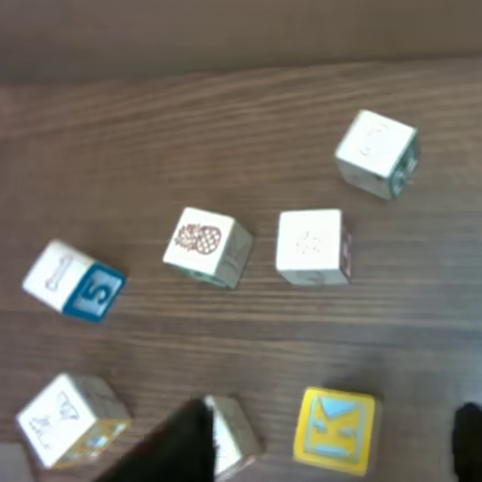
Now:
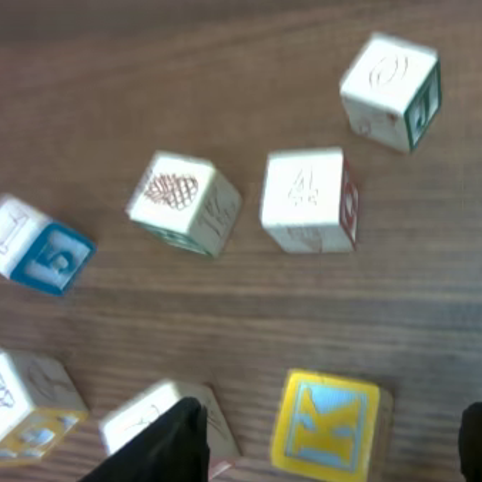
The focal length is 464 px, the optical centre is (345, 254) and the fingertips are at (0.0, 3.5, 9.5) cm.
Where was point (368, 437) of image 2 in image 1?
[367, 435]
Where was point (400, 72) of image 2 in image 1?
[384, 145]
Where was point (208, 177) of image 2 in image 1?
[229, 227]
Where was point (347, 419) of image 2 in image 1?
[350, 422]
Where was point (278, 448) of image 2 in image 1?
[299, 445]
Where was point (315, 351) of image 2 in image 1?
[319, 367]
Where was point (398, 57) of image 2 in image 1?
[382, 132]
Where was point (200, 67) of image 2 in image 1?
[208, 117]
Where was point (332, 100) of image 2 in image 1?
[326, 153]
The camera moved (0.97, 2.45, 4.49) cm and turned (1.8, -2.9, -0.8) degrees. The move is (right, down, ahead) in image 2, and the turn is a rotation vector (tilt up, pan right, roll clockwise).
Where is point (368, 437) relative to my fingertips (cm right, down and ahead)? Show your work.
Same point in image 1: (367, 435)
Lens distortion: small
Corrected for the turn = (367, 435) rotated by (-1.8, 2.9, 0.8) degrees = (388, 453)
Shift in x = 388 − 368 = 20 px
Pixels from centre = 388 − 345 = 43 px
Depth = (focal length × move right − pixels from centre × move ahead) / shift = (464 × 0.97 − 43 × 4.49) / 20 = (450.08 − 193.07) / 20 = 257.01 / 20 = 12.9 cm
Right of the camera = (x − centre x) × depth / focal length = (368 − 345) × 12.9 / 464 = 0.6 cm
Down from the camera = (y − centre y) × depth / focal length = (437 − 254) × 12.9 / 464 = 5.1 cm
From the fingertips = (right, down, depth) − fingertips = (0.6, 5.1, 12.9) − (0.0, 3.5, 9.5) = (0.6, 1.6, 3.4) cm
If I closed now, would that point be between the fingertips? no
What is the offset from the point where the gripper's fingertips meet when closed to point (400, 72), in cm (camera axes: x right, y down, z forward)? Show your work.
Same point in image 1: (384, 145)
Lens distortion: small
Corrected for the turn = (384, 145) rotated by (-1.8, 2.9, 0.8) degrees = (409, 160)
Shift in y = 160 − 72 = 88 px
Pixels from centre = 160 − 254 = -94 px
Depth = (focal length × move down − pixels from centre × move ahead) / shift = (464 × 2.45 − (-94) × 4.49) / 88 = (1136.8 − (-422.06)) / 88 = 1558.86 / 88 = 17.7 cm
Right of the camera = (x − centre x) × depth / focal length = (400 − 345) × 17.7 / 464 = 2.1 cm
Down from the camera = (y − centre y) × depth / focal length = (72 − 254) × 17.7 / 464 = -6.9 cm
From the fingertips = (right, down, depth) − fingertips = (2.1, -6.9, 17.7) − (0.0, 3.5, 9.5) = (2.1, -10.4, 8.2) cm
If I closed now, would that point be between the fingertips? no
